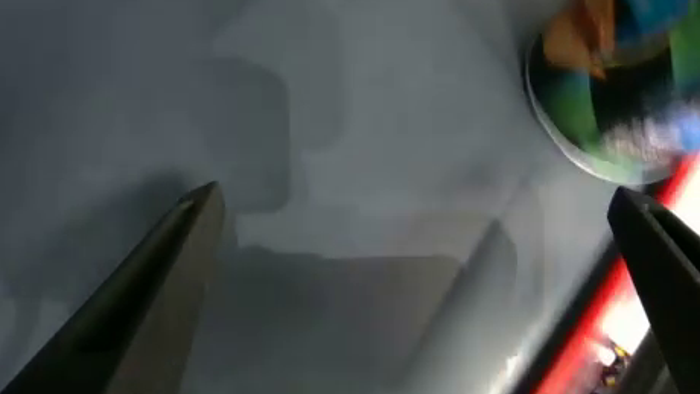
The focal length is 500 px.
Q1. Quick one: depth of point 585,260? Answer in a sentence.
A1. I'd estimate 0.153 m.

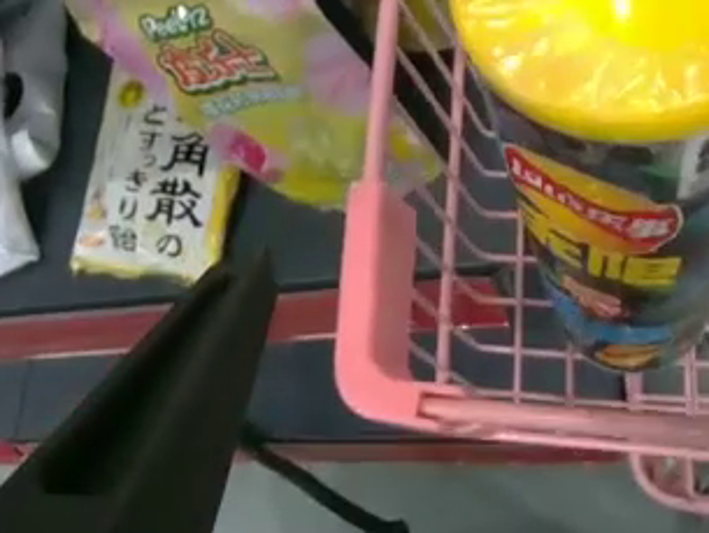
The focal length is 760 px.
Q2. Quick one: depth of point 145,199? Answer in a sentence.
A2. I'd estimate 0.578 m.

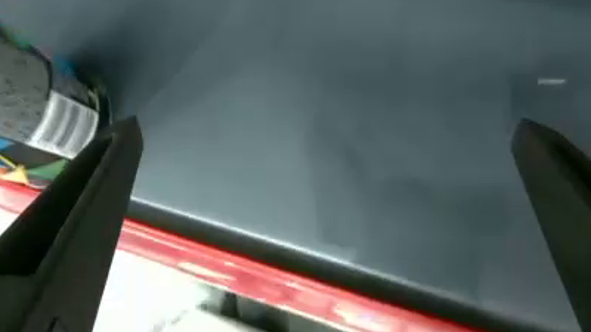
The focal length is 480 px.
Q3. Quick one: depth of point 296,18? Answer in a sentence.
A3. I'd estimate 0.227 m.

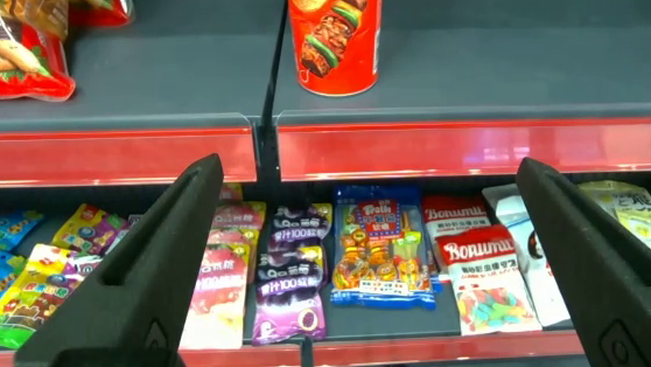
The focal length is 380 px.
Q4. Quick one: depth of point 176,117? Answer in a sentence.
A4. I'd estimate 0.280 m.

